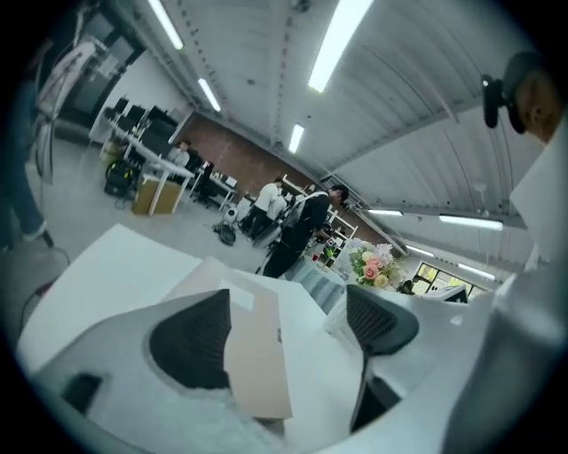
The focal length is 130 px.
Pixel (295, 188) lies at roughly 380.8 cm from the camera.
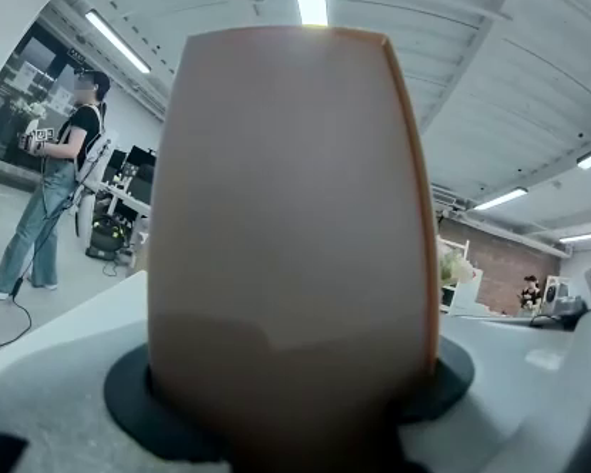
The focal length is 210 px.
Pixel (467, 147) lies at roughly 236.2 cm from the camera.
